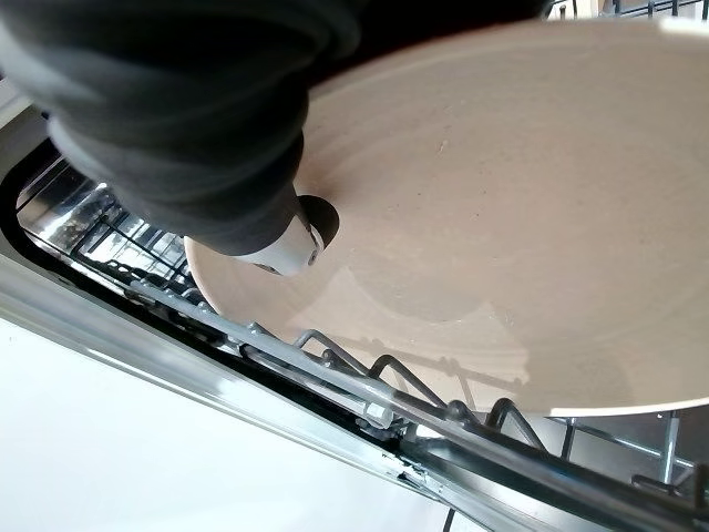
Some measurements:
nearer to lens (the surface at (x=469, y=446) / the surface at (x=205, y=221)) = surface at (x=205, y=221)
the surface at (x=331, y=212) z-depth (inches) = 5
the surface at (x=269, y=175)-the surface at (x=623, y=145) closer to camera = surface at (x=269, y=175)
